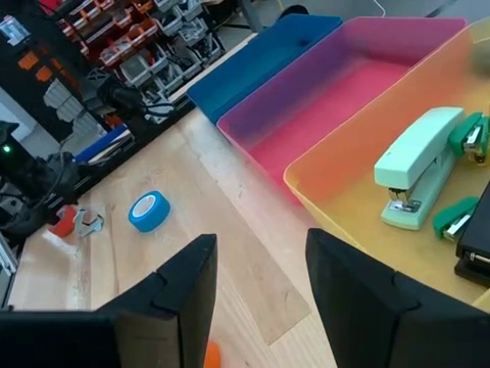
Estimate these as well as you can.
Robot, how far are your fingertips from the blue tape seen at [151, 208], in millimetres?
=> ~398 millimetres
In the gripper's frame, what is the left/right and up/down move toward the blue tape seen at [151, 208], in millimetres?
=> 125 millimetres to the left; 146 millimetres down
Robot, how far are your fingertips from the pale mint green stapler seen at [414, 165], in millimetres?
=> ~200 millimetres
